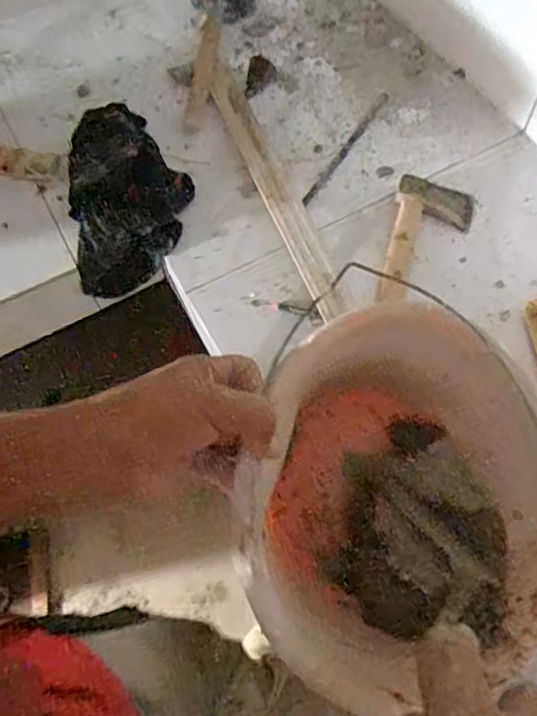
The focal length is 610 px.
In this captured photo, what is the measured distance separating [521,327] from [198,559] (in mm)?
972

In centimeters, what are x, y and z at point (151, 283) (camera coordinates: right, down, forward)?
(-14.7, -9.7, 77.7)

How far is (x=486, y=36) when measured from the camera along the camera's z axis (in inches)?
32.22

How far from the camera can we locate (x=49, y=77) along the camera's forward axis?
2.883 ft

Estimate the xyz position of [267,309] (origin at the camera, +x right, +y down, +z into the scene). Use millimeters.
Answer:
(0, -56, 679)

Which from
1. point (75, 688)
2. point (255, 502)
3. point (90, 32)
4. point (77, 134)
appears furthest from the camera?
point (90, 32)

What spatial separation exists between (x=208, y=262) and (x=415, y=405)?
11.87 inches

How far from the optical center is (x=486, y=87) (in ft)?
2.643

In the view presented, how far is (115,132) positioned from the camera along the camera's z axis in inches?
30.02

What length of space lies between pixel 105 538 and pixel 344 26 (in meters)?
1.120

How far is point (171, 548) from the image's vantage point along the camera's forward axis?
4.559ft

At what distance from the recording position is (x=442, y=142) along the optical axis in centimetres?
78.1

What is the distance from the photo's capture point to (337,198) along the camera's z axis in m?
0.746

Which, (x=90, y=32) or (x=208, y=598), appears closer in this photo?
(x=90, y=32)

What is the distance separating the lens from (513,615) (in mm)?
420

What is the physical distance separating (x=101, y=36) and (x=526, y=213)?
0.705 metres

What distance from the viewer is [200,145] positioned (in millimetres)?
784

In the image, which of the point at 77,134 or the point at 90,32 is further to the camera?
the point at 90,32

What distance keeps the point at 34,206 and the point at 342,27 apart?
0.534 m

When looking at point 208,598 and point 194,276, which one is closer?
point 194,276

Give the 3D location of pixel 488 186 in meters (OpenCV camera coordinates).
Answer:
(0.284, -0.221, 0.751)

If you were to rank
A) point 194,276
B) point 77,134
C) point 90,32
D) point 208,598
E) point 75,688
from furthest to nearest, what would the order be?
point 208,598 > point 90,32 > point 77,134 > point 194,276 > point 75,688

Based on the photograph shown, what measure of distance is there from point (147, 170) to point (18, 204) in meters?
0.169
